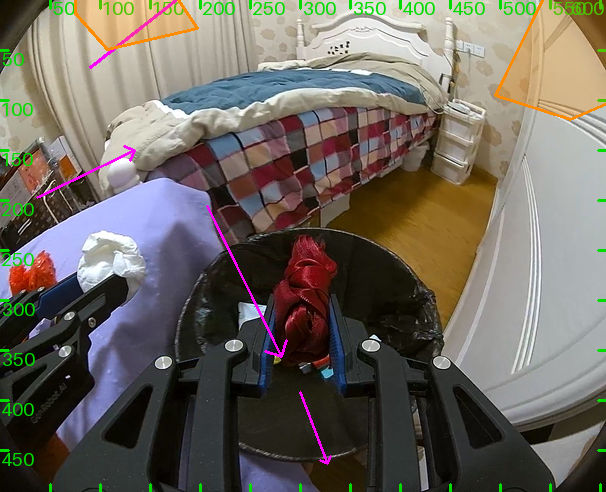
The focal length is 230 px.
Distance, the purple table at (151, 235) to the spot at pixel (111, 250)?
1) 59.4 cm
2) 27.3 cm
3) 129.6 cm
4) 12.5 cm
4
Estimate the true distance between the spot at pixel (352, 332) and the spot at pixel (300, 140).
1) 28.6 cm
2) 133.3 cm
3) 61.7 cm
3
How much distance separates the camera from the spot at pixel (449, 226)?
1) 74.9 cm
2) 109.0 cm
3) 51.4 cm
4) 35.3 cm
2
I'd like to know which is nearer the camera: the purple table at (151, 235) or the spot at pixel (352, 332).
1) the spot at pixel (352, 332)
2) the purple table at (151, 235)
1
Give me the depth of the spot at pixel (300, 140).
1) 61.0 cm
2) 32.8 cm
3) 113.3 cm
1
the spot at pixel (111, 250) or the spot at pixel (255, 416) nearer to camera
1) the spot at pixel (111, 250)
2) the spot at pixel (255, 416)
1
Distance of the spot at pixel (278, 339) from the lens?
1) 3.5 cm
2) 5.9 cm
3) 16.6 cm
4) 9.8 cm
4
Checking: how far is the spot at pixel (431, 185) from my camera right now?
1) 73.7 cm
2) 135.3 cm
2
